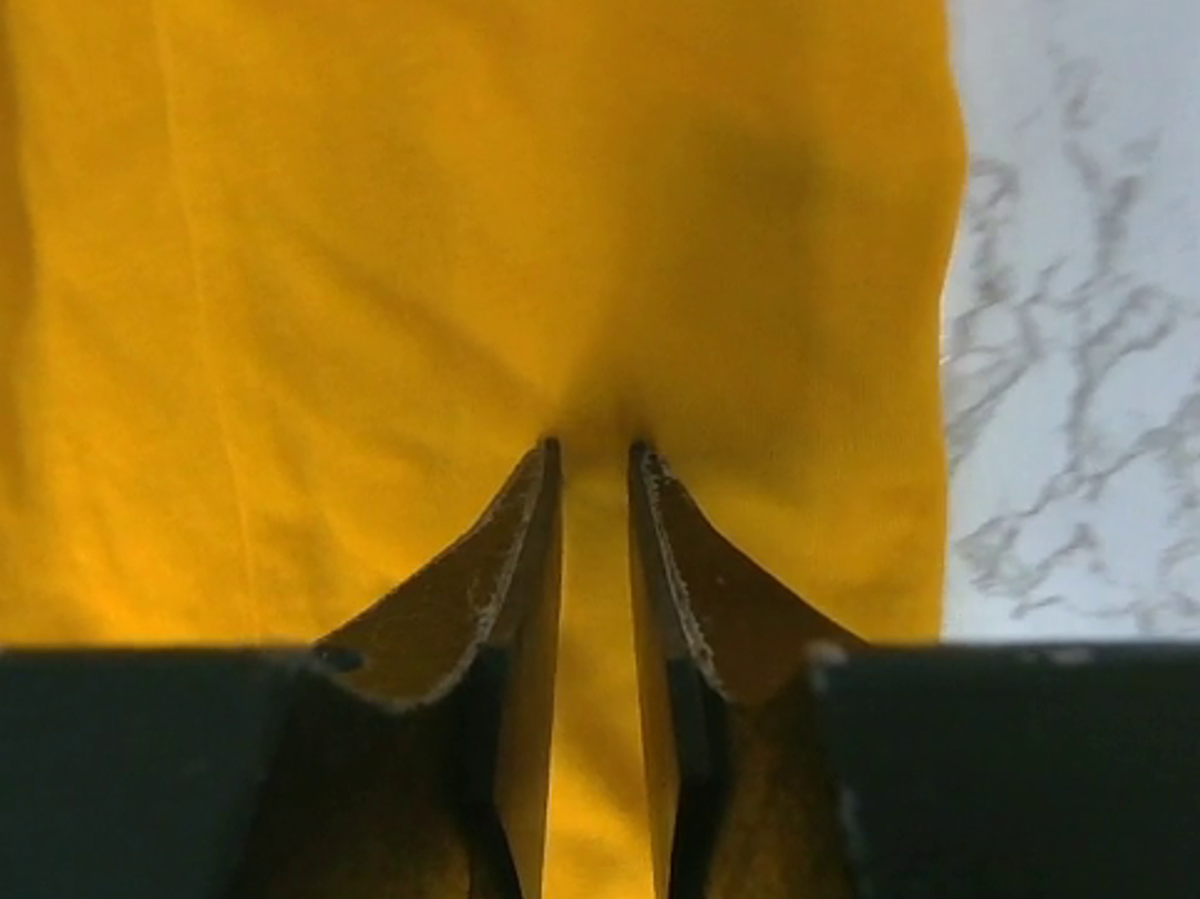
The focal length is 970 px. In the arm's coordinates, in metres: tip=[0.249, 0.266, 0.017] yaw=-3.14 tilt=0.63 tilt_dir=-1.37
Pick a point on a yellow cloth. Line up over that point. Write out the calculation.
Yellow cloth: pixel (326, 122)
Spot straight below the gripper: (593, 473)
Offset right in the image ≈ -0.038 m
Offset up in the image ≈ 0.052 m
Image right, in the arm's axes = (cos(yaw), sin(yaw)) = (cos(-3.14), sin(-3.14)) = (-1.000, -0.002)
Image up, in the arm's axes = (-sin(yaw), cos(yaw)) = (0.002, -1.000)
Move = offset right · image right + offset up · image up = -0.038 · (-1.000, -0.002) + 0.052 · (0.002, -1.000) = (0.038, -0.052) m
Target = tip + move = (0.249, 0.266) + (0.038, -0.052) = (0.287, 0.214) m
Length of the move = √(0.038² + (-0.052)²) = 0.064 m
Lined up already (within 0.02 m)? 0.064 ≥ 0.02, so no
